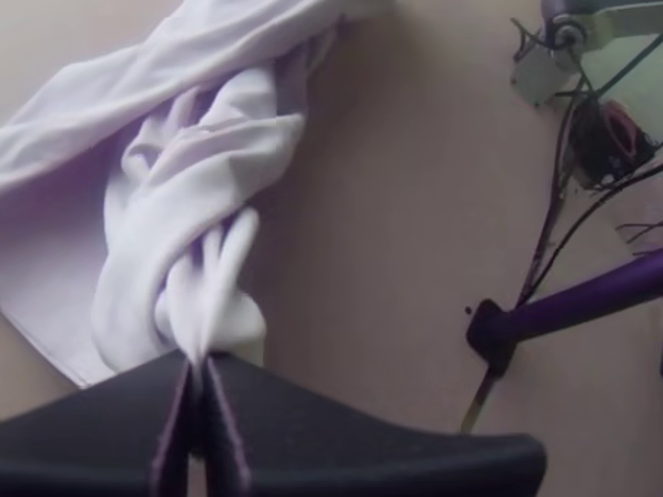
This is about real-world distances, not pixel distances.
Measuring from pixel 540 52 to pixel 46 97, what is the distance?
520mm

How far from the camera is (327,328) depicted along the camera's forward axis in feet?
1.195

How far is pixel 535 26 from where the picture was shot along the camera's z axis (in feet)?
2.176

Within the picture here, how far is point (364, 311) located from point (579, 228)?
31.1 cm

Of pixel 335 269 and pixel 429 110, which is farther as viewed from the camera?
pixel 429 110

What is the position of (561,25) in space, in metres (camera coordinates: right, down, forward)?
(0.266, -0.231, 0.467)

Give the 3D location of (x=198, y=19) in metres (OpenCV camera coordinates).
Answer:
(-0.089, -0.166, 0.323)

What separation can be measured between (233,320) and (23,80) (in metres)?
0.344

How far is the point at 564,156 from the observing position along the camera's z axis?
0.555 metres

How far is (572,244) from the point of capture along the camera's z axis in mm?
514

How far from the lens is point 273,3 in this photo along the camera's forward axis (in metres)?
0.325

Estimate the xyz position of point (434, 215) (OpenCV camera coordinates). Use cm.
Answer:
(9.3, -2.8, 44.2)

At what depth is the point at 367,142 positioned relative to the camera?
1.445 feet

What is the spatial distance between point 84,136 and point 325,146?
0.674 ft

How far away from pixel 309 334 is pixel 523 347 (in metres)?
0.215

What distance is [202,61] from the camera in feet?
0.982

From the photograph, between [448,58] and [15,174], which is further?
[448,58]

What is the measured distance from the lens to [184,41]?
0.302 meters

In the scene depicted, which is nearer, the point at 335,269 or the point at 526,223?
the point at 335,269

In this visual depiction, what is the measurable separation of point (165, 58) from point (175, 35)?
2.1cm

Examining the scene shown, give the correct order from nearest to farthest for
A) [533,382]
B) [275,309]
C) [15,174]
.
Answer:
[15,174] → [275,309] → [533,382]

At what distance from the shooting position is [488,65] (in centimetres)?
56.4

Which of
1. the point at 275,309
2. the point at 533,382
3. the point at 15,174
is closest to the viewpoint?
the point at 15,174
